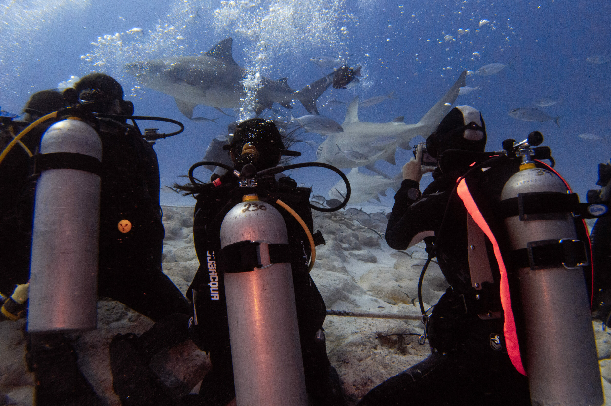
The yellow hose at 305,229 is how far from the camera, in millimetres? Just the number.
807
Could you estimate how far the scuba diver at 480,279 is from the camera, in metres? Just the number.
0.724
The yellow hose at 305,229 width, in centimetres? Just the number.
1.2
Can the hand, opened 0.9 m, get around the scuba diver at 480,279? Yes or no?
yes
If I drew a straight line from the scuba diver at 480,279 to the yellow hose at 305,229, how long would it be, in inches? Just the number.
18.0
